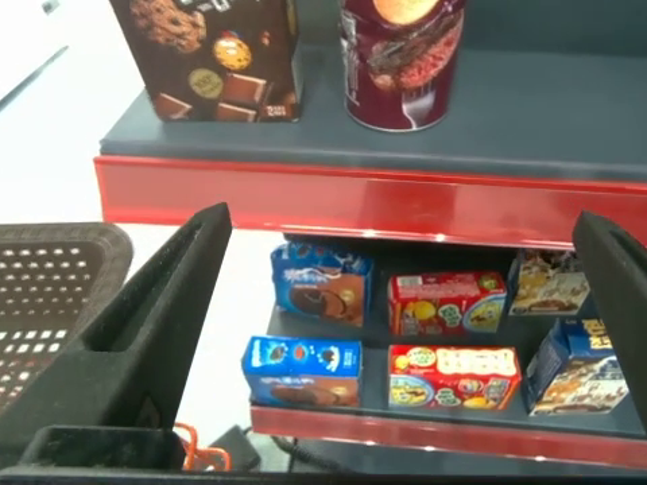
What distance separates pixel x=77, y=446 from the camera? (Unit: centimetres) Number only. 6.5
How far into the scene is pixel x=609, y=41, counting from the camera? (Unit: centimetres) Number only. 31.8
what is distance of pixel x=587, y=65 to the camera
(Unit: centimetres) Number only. 30.0
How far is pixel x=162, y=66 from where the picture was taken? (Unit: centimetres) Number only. 25.9
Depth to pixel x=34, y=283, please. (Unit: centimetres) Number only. 32.2
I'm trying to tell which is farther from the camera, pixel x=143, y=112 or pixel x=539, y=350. pixel x=539, y=350
